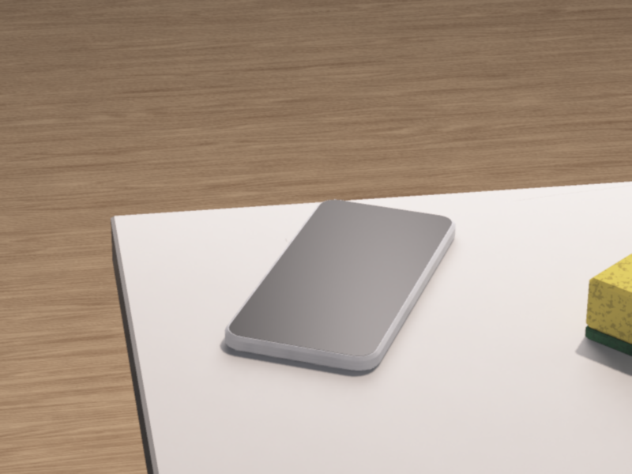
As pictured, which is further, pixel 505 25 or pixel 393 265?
pixel 505 25

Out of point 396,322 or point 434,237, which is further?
point 434,237

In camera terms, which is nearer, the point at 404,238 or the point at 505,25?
the point at 404,238

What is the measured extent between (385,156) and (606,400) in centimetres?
170.6

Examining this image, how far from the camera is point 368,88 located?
2815 mm

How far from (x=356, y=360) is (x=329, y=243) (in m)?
0.115

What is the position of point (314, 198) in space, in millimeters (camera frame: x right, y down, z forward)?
(-2, -47, 2505)

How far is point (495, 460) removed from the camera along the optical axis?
34.45 inches

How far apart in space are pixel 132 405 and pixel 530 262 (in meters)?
1.087

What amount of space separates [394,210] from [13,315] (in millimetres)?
1227

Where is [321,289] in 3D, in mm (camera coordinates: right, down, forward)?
(3, 26, 994)

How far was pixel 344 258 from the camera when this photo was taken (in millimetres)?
1024

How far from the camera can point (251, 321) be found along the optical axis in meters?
0.965

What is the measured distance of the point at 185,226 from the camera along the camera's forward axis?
107.3 centimetres

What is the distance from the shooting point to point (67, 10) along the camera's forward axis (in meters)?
3.078

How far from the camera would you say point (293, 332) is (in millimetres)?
957

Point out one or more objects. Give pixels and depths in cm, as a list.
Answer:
- phone (342, 286): 99.7 cm

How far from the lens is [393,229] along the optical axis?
105.3cm
